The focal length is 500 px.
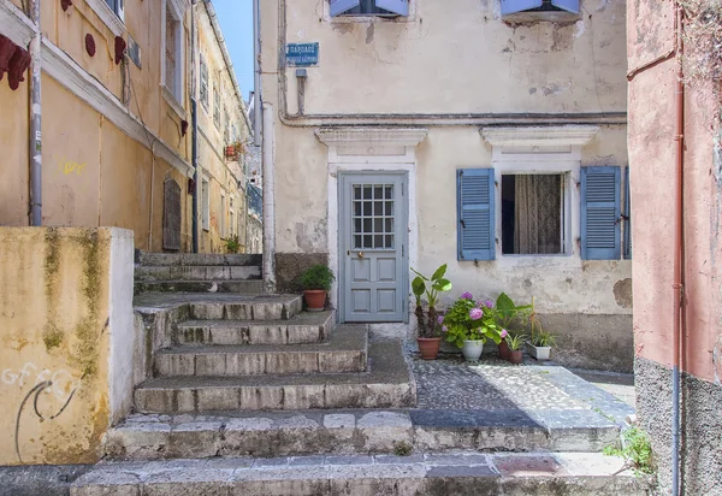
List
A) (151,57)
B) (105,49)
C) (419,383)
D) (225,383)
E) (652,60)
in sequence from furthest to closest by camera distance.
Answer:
1. (151,57)
2. (105,49)
3. (419,383)
4. (225,383)
5. (652,60)

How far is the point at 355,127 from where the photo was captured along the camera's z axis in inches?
283

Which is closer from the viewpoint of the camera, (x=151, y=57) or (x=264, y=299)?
(x=264, y=299)

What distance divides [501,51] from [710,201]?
15.6ft

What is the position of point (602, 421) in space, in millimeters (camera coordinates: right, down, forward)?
(2038, 1469, 4254)

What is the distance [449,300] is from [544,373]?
1746mm

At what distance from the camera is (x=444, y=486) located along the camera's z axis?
12.1 ft

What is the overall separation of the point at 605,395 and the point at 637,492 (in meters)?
1.42

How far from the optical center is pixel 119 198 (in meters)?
7.55

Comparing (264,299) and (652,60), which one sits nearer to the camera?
(652,60)

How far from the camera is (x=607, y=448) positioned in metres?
4.12

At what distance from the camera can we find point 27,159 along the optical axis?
5.10 m

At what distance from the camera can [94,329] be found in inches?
154

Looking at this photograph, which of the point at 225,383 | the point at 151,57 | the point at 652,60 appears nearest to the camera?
the point at 652,60

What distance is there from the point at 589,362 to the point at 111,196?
23.8 feet

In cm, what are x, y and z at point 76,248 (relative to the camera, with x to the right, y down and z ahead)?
(-218, 0, 386)

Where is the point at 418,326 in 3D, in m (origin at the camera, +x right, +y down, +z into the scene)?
(0.82, 1.13, 7.20)

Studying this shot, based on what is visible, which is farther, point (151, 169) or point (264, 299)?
point (151, 169)

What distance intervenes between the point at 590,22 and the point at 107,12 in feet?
22.2

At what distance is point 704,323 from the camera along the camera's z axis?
131 inches

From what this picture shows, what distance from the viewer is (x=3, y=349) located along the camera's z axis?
3.79 m

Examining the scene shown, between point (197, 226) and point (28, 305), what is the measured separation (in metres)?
8.38

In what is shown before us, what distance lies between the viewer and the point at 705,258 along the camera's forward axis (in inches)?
131
